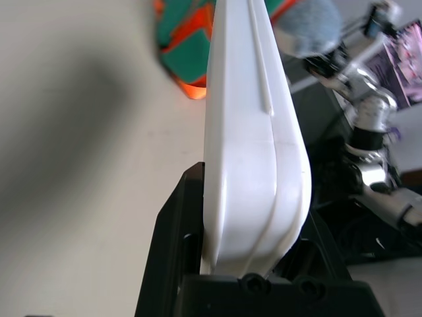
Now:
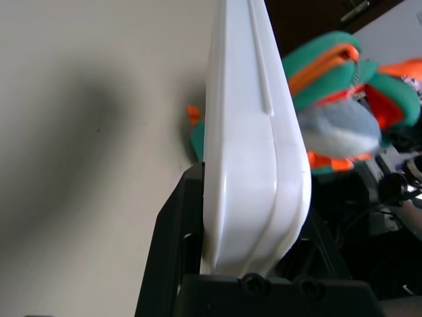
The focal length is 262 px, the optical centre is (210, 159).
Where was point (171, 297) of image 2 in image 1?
on the gripper
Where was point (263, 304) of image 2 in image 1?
on the gripper
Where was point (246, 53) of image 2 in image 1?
moved
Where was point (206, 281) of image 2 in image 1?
on the gripper
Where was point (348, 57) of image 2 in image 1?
moved
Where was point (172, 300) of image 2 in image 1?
on the gripper
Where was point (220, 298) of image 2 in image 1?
on the gripper
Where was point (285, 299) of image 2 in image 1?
on the gripper
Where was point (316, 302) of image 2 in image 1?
on the gripper
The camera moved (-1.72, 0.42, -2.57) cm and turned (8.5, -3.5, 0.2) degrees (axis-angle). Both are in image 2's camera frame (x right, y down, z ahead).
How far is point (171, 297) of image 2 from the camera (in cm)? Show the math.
Match in image 1: it moves with the camera, so can't triangulate
Estimated depth: about 6.6 cm
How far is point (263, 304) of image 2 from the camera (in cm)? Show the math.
Match in image 1: it moves with the camera, so can't triangulate
Estimated depth: about 6.0 cm
